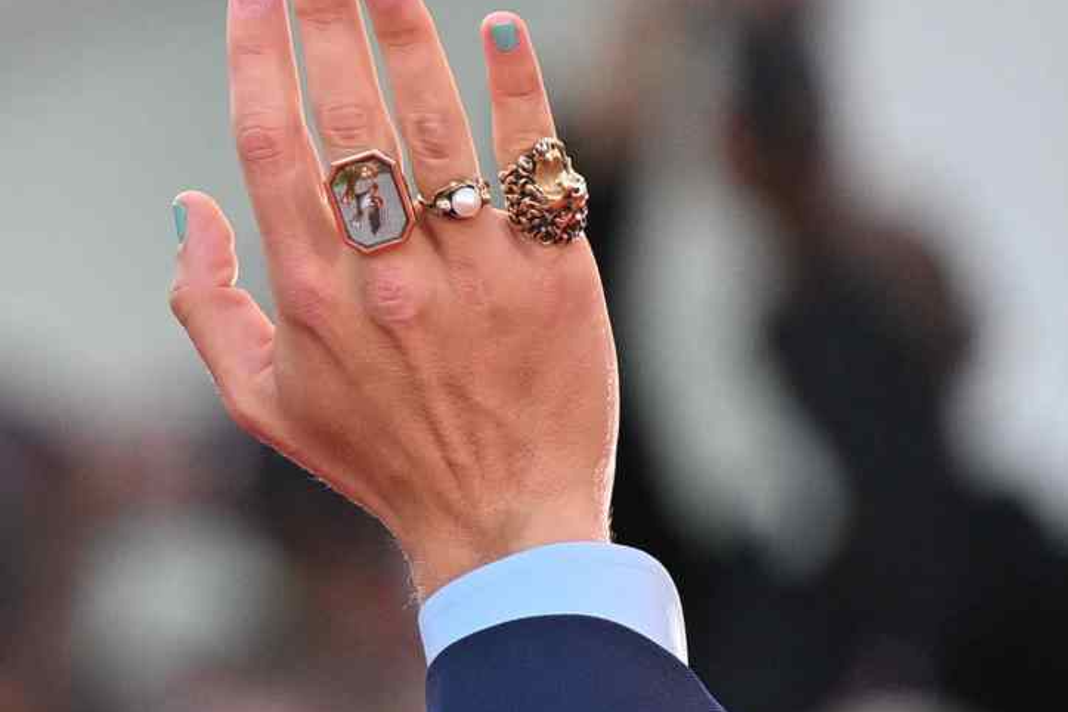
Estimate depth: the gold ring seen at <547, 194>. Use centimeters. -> 105.0cm
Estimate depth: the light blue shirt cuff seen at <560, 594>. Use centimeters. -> 102.2cm
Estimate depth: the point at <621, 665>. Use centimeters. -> 101.4cm
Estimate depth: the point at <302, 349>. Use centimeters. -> 105.7cm
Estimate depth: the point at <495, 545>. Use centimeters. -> 104.9cm
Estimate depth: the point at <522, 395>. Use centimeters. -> 106.7cm
